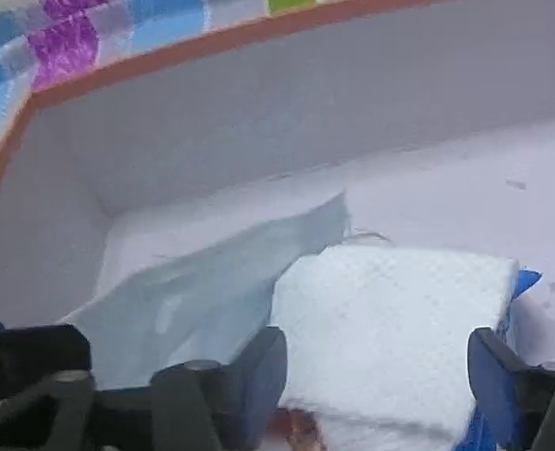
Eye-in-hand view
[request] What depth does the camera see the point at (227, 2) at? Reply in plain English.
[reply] Approximately 551 millimeters.
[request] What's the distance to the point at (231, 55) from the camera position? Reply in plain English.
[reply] Estimated at 320 millimeters.
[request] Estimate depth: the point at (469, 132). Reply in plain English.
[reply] Around 357 millimeters.
